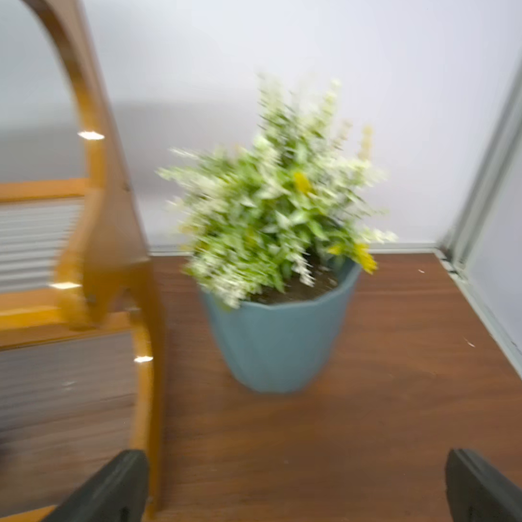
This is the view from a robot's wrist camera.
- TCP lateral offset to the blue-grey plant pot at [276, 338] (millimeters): 7 to the left
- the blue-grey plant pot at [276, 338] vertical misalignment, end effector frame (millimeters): 54 down
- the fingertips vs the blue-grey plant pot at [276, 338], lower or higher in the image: lower
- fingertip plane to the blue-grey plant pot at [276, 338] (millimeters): 138
